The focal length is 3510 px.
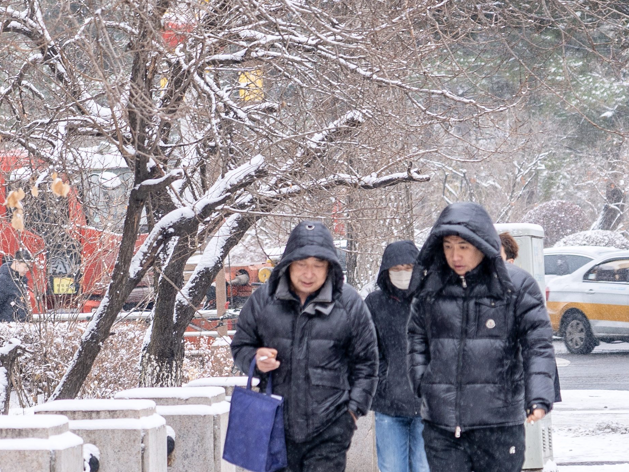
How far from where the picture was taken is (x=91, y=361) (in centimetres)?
2549

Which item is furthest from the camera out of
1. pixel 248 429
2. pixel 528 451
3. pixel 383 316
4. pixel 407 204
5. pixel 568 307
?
pixel 568 307

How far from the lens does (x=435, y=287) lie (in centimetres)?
1612

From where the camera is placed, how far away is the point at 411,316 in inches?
640

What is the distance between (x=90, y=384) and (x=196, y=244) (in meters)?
3.22

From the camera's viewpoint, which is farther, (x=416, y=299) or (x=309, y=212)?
(x=309, y=212)

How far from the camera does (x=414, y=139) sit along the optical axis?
2682 cm

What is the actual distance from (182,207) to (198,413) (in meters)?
5.76

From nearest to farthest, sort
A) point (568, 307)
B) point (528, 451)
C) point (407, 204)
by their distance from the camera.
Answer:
point (528, 451) < point (407, 204) < point (568, 307)

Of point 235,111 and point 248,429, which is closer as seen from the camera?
point 248,429

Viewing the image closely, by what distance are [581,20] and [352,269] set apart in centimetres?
536

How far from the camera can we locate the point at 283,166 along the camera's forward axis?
973 inches

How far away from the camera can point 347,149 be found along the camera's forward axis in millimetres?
25970

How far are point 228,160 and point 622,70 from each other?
73.2 ft

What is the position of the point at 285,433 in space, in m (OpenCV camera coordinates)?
(-0.13, 0.90, 15.98)

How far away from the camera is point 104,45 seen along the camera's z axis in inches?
834

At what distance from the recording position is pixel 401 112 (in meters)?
26.7

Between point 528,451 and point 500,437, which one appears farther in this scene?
point 528,451

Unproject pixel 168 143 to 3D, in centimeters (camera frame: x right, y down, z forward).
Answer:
(-105, -67, 2524)

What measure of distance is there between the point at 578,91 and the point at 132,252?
21.1 metres

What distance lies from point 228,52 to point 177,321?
475 cm

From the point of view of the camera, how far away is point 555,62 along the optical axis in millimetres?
42207

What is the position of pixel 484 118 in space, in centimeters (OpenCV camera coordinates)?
(153, -106, 3192)
